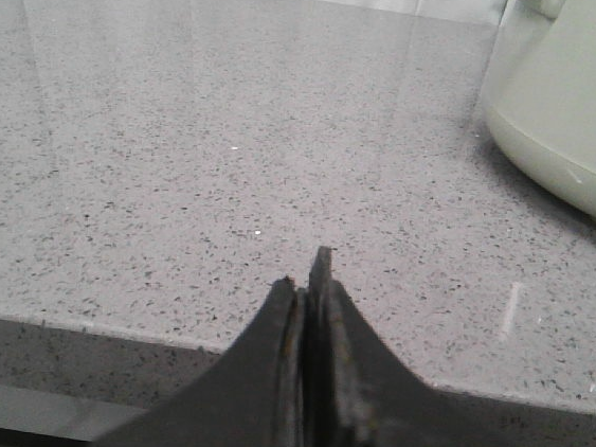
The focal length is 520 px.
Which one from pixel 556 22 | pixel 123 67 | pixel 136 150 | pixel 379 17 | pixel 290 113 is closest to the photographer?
pixel 556 22

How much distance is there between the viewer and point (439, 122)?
0.38 meters

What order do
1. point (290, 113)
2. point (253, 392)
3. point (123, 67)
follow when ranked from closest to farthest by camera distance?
point (253, 392) → point (290, 113) → point (123, 67)

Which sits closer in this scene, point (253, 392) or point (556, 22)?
point (253, 392)

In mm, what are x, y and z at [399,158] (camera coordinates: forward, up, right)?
(322, 41, 64)

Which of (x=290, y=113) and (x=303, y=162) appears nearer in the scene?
(x=303, y=162)

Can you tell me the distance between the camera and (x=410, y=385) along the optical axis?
0.233ft

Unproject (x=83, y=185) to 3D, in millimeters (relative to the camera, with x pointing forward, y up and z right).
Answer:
(256, 18, -104)

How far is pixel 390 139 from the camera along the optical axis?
0.34 m

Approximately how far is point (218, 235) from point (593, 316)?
0.536ft

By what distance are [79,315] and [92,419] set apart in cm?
4.2

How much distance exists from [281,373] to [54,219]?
18.7cm

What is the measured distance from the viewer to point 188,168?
0.28 meters

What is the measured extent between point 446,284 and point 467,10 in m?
0.60

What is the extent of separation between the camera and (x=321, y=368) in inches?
3.77

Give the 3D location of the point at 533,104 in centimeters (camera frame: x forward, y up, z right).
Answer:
(27.1, 6.3, 12.5)

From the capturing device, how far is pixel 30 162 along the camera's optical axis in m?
0.27

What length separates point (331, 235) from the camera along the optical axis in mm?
245

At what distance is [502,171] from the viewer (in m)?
0.32

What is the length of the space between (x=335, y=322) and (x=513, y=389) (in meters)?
0.12

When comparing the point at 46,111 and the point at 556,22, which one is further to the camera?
the point at 46,111

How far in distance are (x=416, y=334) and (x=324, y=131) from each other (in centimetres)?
18.2

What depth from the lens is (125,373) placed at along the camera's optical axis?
0.19 meters
